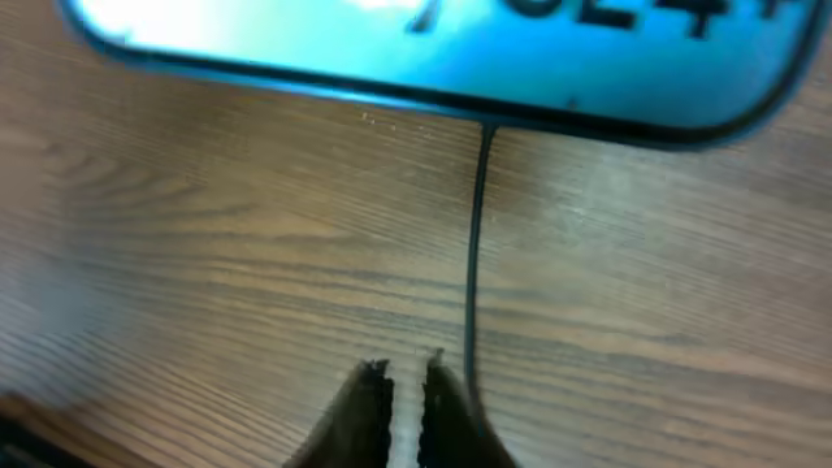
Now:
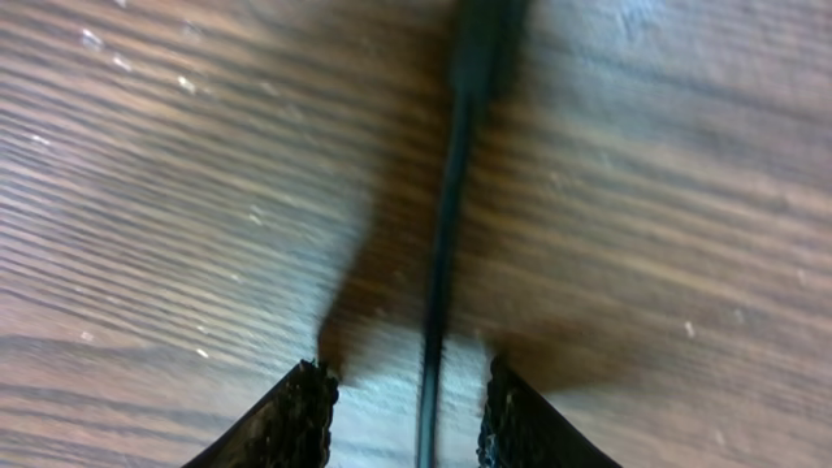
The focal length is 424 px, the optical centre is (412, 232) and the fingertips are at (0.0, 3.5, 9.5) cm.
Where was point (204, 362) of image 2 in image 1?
[374, 241]
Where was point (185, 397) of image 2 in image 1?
[361, 262]
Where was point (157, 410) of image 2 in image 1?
[345, 271]
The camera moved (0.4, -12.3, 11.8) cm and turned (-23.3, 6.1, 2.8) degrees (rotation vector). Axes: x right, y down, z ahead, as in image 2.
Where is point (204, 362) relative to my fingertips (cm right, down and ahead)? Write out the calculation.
Match in image 1: (374, 241)
Lens distortion: small
Corrected for the turn = (374, 241) rotated by (23.3, -6.1, -2.8) degrees = (318, 62)
Disparity in y = 62 − 362 = -300 px
Pixels from centre = 62 − 232 = -170 px
Depth = (focal length × move down − pixels from centre × move ahead) ÷ disparity = (424 × (-12.3) − (-170) × 11.8) ÷ (-300) = (-5215.2 − (-2006)) ÷ (-300) = -3209.2 ÷ (-300) = 10.7 cm
Right of the camera = (x − centre x) × depth ÷ focal length = (204 − 412) × 10.7 ÷ 424 = -5.2 cm
Down from the camera = (y − centre y) × depth ÷ focal length = (362 − 232) × 10.7 ÷ 424 = 3.3 cm
Offset = (right, down, depth) − fingertips = (-5.2, 3.3, 10.7) − (0.0, 3.5, 9.5) = (-5.2, -0.2, 1.2) cm
If I closed now, would that point be between the fingertips? no
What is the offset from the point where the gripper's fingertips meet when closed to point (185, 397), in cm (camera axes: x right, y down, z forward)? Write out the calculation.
Match in image 1: (361, 262)
Lens distortion: small
Corrected for the turn = (361, 262) rotated by (23.3, -6.1, -2.8) degrees = (307, 87)
Disparity in y = 87 − 397 = -310 px
Pixels from centre = 87 − 232 = -145 px
Depth = (focal length × move down − pixels from centre × move ahead) ÷ disparity = (424 × (-12.3) − (-145) × 11.8) ÷ (-310) = (-5215.2 − (-1711)) ÷ (-310) = -3504.2 ÷ (-310) = 11.3 cm
Right of the camera = (x − centre x) × depth ÷ focal length = (185 − 412) × 11.3 ÷ 424 = -6.0 cm
Down from the camera = (y − centre y) × depth ÷ focal length = (397 − 232) × 11.3 ÷ 424 = 4.4 cm
Offset = (right, down, depth) − fingertips = (-6.0, 4.4, 11.3) − (0.0, 3.5, 9.5) = (-6.0, 0.9, 1.8) cm
If I closed now, would that point be between the fingertips? no
